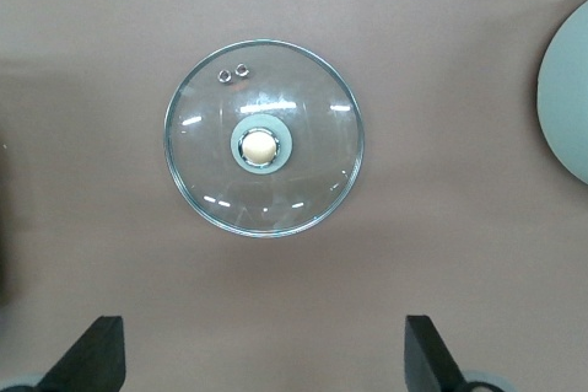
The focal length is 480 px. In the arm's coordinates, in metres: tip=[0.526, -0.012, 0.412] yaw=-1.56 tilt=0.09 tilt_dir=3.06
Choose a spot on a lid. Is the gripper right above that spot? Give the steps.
Lid: at (263, 128)
Going straight down, the gripper lands at: (290, 139)
Gap right in the picture: about -0.029 m
Gap up in the picture: about 0.017 m
Picture right, in the arm's axes = (cos(yaw), sin(yaw)) = (cos(-1.56), sin(-1.56)) = (0.011, -1.000)
Picture up, in the arm's axes = (-sin(yaw), cos(yaw)) = (1.000, 0.011)
Move = gap right * picture right + gap up * picture up = -0.029 * (0.011, -1.000) + 0.017 * (1.000, 0.011) = (0.017, 0.029) m
New position = tip + move = (0.526, -0.012) + (0.017, 0.029) = (0.543, 0.017) m
Distance to move = sqrt(0.017^2 + 0.029^2) = 0.034 m
Lined up (within 0.02 m)? 0.034 >= 0.02, so no
